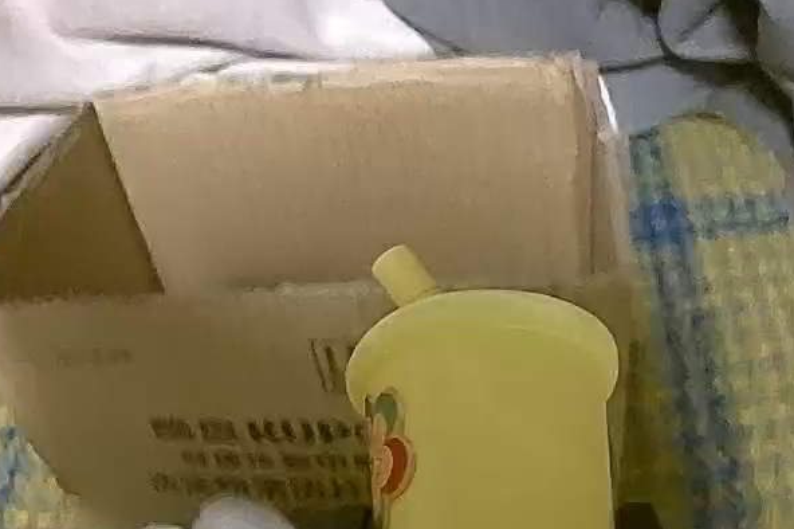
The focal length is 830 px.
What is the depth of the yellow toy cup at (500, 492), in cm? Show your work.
Real size ≈ 3.2 cm
Opposite edges: (374, 494), (610, 491)
Apparent size = √((610 - 374)² + (494 - 491)²) = 236 px
Distance = focal length · real size / apparent size = 830 · 3.2 / 236 = 11.3 cm
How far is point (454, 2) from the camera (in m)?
0.504
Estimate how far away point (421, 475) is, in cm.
10.7
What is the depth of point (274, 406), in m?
0.267
